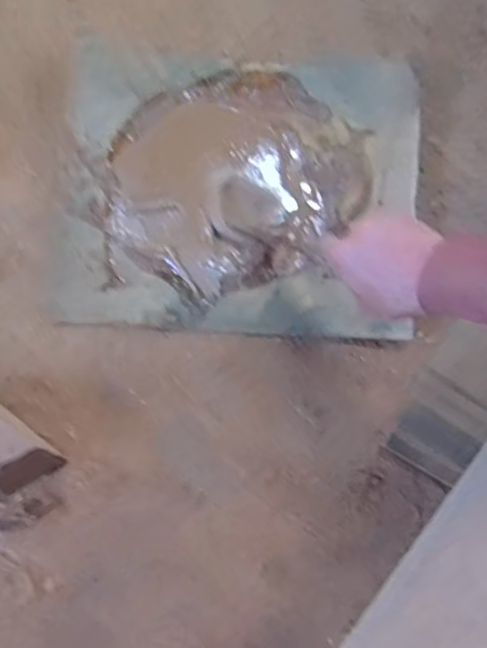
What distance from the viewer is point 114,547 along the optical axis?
2.045 feet

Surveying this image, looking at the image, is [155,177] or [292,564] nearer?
[292,564]

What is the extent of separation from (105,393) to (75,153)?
29.0 centimetres

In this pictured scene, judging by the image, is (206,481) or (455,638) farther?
(206,481)

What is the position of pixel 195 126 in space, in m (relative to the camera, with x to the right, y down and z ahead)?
(-0.057, -0.233, 0.757)

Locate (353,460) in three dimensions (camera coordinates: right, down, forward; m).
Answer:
(0.113, 0.141, 0.652)

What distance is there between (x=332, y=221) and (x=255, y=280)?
11.2 cm

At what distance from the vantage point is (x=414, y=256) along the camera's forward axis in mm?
480

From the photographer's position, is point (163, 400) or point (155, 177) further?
point (155, 177)

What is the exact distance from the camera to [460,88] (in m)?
0.773

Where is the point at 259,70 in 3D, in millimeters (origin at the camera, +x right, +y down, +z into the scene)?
(20, -308, 780)

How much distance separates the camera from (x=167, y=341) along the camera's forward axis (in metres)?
0.685

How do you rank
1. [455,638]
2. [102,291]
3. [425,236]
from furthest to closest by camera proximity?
[102,291] > [425,236] > [455,638]

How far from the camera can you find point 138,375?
0.671 metres

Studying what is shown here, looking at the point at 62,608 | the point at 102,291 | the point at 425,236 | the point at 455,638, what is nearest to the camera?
the point at 455,638

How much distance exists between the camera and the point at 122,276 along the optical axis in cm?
70.8

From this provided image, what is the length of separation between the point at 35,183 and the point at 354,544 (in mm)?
531

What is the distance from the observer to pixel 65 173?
29.13 inches

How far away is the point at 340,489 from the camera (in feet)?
2.104

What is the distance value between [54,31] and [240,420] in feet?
1.816

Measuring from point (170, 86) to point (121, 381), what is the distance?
1.197ft

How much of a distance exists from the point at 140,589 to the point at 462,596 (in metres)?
0.361

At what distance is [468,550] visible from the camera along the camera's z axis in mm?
366
